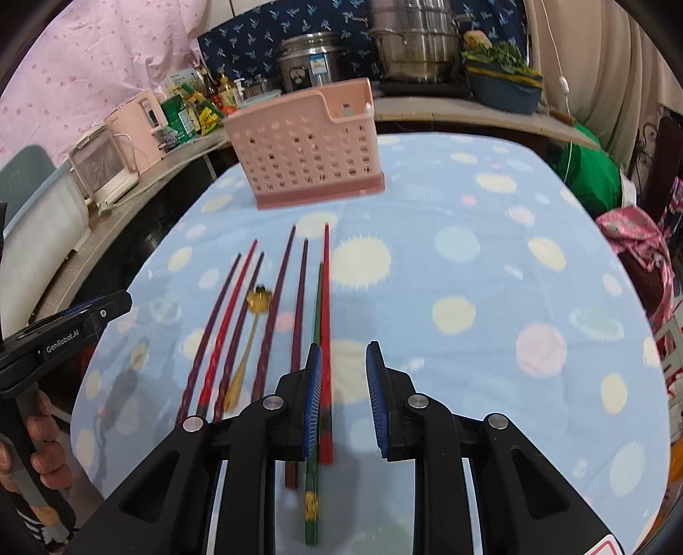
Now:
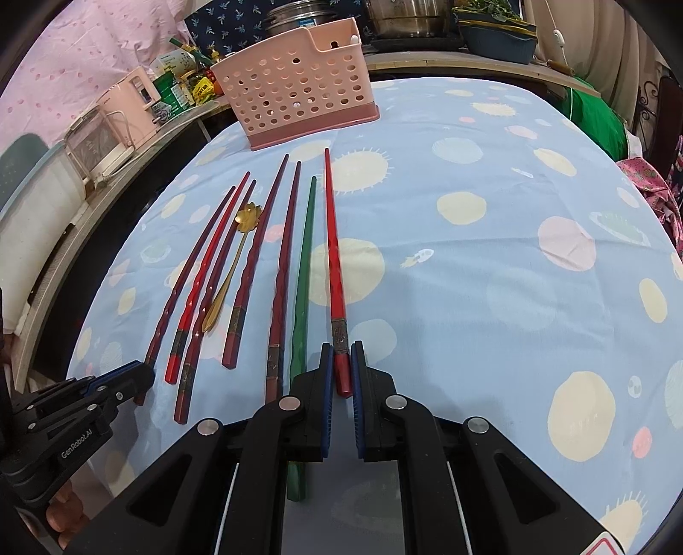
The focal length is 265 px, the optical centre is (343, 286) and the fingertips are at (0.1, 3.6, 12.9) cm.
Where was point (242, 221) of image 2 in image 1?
[253, 304]
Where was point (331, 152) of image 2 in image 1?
[336, 231]
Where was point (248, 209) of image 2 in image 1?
[258, 292]
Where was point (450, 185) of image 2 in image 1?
[446, 287]
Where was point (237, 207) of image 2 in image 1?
[247, 283]
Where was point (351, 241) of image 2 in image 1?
[355, 343]
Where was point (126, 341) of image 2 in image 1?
[145, 400]
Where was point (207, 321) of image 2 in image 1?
[227, 402]
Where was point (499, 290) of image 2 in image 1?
[475, 396]
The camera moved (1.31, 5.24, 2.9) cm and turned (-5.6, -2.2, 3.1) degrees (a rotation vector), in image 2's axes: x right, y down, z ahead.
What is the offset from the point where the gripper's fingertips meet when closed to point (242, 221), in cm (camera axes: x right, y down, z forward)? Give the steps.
Same point in image 1: (253, 304)
Lens distortion: too large to triangulate
Depth by eye: about 20.8 cm
Right of the camera: about -8.6 cm
Down from the camera: about -5.6 cm
From the fingertips = (right, down, depth) - fingertips = (-8.6, -5.6, 20.8) - (0.1, 3.6, 12.9) = (-8.7, -9.2, 7.9) cm
Would the fingertips close on that exact spot? no
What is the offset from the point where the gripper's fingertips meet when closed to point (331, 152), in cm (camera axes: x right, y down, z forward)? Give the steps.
Same point in image 1: (336, 231)
Lens distortion: too large to triangulate
Depth by eye: about 24.9 cm
Right of the camera: about -1.2 cm
Down from the camera: about -13.9 cm
From the fingertips = (right, down, depth) - fingertips = (-1.2, -13.9, 24.9) - (0.1, 3.6, 12.9) = (-1.3, -17.5, 12.0) cm
Would the fingertips close on that exact spot? no
